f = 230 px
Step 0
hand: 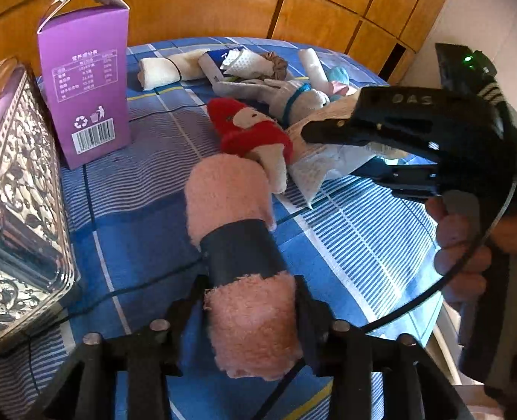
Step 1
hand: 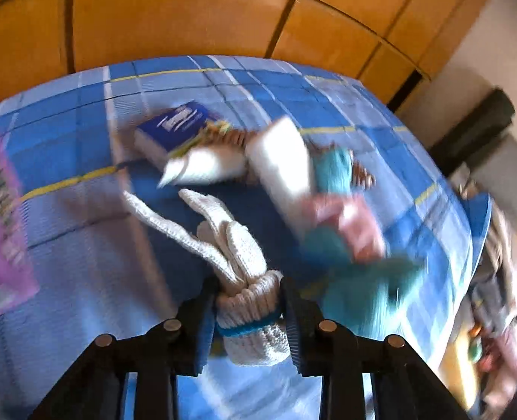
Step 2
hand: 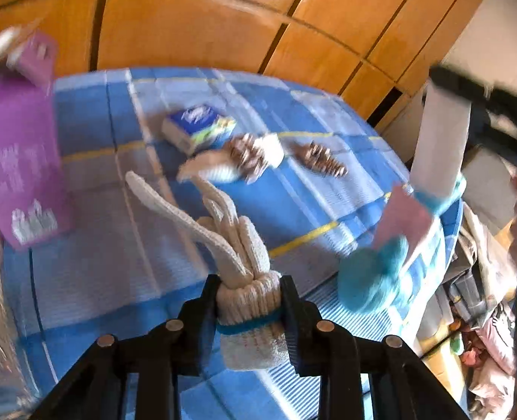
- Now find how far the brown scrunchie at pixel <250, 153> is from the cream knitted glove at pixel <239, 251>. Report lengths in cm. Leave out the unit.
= 13.5
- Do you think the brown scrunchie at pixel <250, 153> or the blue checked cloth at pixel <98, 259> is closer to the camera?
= blue checked cloth
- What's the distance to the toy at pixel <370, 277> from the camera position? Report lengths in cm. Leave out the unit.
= 15.6
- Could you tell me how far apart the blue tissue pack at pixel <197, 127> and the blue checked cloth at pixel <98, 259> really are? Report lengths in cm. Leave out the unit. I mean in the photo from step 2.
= 16.4
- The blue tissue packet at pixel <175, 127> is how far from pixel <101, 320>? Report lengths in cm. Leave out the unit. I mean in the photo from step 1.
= 15.7
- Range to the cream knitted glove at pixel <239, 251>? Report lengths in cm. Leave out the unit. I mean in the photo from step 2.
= 11.1
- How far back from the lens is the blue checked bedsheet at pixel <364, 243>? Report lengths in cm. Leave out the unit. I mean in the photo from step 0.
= 17.5
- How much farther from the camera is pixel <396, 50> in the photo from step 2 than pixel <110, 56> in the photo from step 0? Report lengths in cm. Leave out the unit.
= 53.5
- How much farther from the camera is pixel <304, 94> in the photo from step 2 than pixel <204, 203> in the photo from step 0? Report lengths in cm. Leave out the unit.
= 39.7
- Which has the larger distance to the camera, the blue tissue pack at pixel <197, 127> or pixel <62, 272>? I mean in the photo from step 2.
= blue tissue pack at pixel <197, 127>
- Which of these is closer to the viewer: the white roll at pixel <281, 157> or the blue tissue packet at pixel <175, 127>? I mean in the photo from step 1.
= white roll
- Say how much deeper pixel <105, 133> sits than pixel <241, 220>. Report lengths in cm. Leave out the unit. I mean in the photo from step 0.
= 3.0
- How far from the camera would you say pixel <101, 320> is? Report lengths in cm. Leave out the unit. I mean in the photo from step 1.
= 10.5
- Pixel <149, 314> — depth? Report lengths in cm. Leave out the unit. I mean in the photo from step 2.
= 13.0
